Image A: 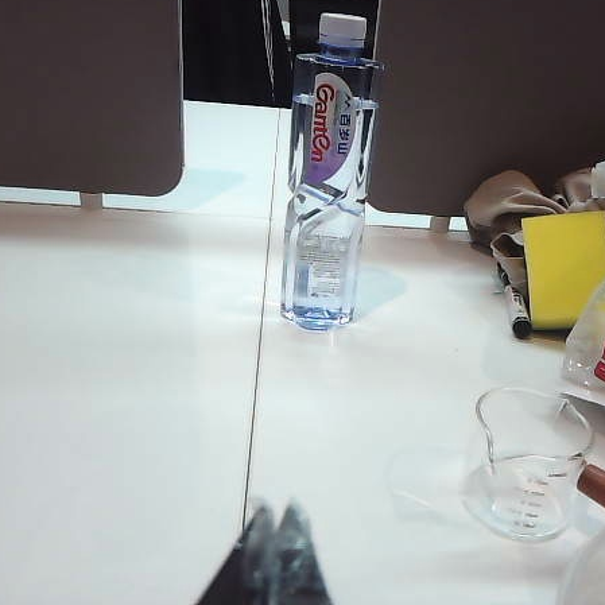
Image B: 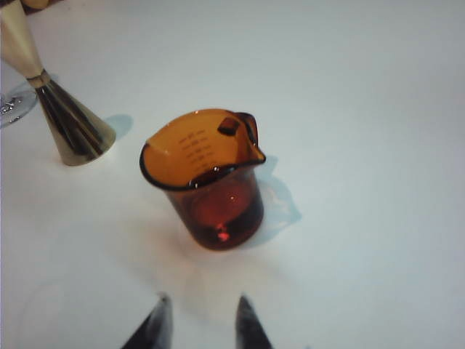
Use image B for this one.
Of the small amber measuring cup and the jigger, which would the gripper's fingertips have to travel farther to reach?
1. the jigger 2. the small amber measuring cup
1.
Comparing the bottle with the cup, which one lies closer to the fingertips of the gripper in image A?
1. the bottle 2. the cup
2.
